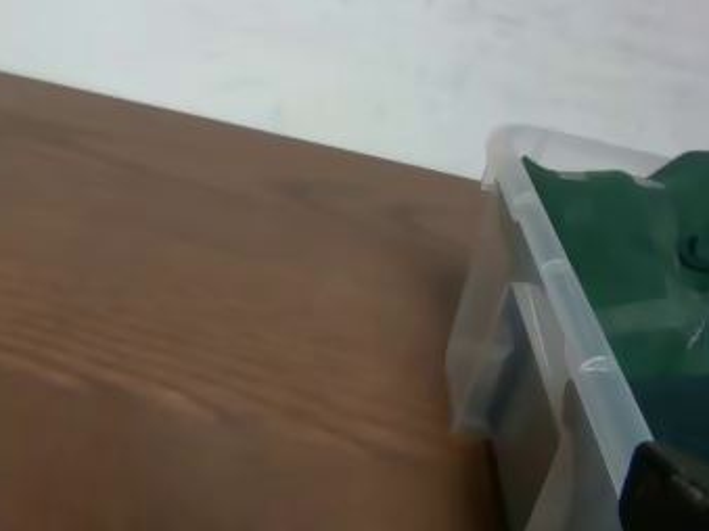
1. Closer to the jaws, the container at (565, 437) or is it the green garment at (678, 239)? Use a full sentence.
The jaws are nearer to one of the container at (565, 437) and the green garment at (678, 239), namely the container.
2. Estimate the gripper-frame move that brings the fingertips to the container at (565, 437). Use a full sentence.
The fingertips will meet the container at (565, 437) after a gripper-frame move of 8.8 cm to the right, 7.4 cm down and 9.0 cm forward.
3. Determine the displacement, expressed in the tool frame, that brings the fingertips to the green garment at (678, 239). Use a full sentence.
The TCP reaches the green garment at (678, 239) after a tool-frame translation of 17.4 cm to the right, 5.7 cm down and 19.7 cm forward.
